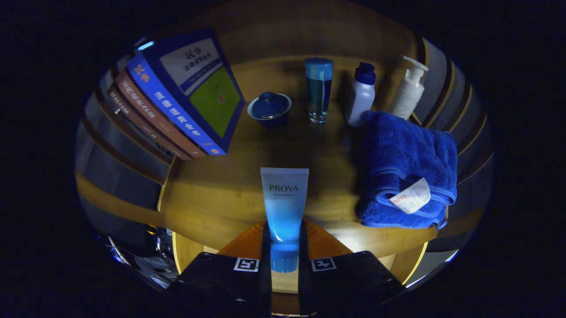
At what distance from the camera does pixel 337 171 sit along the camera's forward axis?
16.8 centimetres

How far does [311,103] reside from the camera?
17.6 centimetres

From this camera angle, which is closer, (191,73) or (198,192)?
(191,73)

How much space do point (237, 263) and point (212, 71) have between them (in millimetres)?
268

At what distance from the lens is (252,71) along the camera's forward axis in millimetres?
197

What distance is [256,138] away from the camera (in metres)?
0.207

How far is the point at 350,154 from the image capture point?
0.174 metres

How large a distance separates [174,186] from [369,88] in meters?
0.331

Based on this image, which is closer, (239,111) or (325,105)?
(325,105)

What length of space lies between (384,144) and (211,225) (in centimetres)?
22.9

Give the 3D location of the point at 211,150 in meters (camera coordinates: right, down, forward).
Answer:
(-0.112, -0.025, 0.197)

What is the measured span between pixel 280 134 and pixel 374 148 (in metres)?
0.128

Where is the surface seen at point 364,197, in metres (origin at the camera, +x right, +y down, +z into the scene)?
(0.087, 0.042, 0.143)

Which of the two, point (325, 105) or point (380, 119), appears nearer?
point (380, 119)

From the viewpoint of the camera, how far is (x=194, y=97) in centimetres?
14.0

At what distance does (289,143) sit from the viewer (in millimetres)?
195

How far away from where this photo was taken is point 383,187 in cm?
10.6
